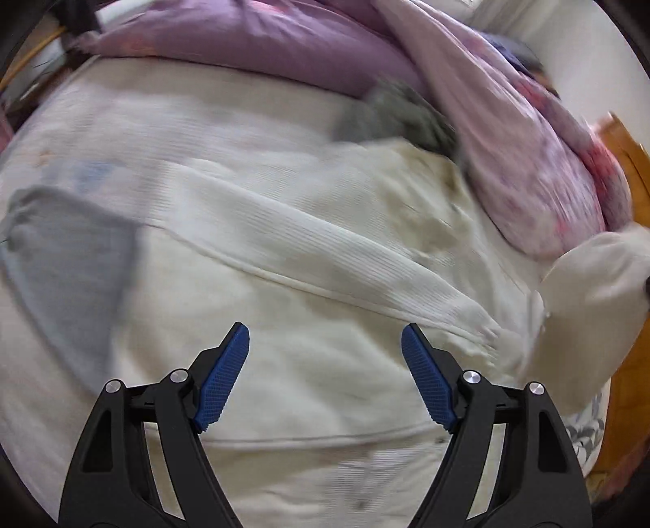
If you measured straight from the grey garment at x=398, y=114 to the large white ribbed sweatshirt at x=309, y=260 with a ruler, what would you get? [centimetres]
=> 21.2 cm.
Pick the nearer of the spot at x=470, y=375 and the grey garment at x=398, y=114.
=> The spot at x=470, y=375.
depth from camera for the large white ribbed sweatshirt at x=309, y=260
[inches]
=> 7.0 in.
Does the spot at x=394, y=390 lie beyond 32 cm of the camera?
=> No.
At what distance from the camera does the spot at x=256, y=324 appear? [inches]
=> 6.0 in.
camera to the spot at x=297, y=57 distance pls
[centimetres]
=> 26.3 cm.
